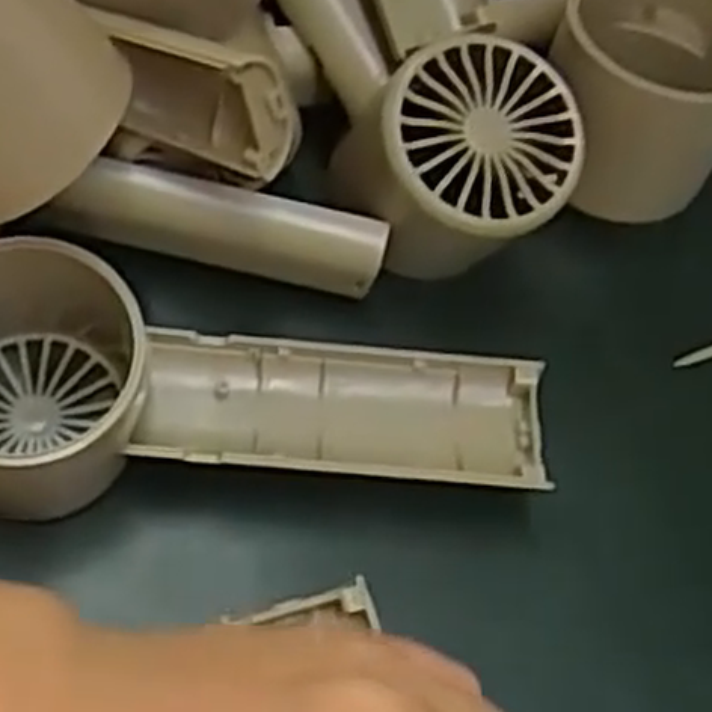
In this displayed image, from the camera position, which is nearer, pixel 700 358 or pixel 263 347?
pixel 263 347

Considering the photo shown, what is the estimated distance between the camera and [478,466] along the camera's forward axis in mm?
295

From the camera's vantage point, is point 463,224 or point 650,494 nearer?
point 463,224

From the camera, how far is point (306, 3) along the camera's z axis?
0.318 meters

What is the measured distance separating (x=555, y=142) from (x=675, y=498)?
4.04 inches

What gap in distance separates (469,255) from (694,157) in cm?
7.4

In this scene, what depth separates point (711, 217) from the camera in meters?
0.361

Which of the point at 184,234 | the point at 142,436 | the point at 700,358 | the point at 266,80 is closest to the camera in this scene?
the point at 266,80

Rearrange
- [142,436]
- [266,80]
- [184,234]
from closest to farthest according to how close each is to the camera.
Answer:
[266,80] < [142,436] < [184,234]

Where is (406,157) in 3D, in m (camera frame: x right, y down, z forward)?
(0.013, -0.051, 0.295)

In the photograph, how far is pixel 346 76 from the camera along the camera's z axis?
0.322m

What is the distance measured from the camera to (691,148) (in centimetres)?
35.1

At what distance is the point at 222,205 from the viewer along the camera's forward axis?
0.309 metres

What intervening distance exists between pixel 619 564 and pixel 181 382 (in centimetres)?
12.6

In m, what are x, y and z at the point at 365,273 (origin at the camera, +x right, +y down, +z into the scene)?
(0.002, -0.023, 0.321)

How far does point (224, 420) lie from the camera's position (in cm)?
29.6

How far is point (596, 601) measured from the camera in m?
0.319

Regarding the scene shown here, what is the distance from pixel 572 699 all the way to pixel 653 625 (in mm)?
30

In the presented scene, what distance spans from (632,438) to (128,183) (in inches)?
6.15

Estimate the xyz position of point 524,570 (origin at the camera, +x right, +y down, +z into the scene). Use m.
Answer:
(0.043, 0.056, 0.319)

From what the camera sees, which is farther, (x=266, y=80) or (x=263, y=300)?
(x=263, y=300)

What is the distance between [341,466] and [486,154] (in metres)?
0.088

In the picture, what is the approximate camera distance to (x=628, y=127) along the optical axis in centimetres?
34.7
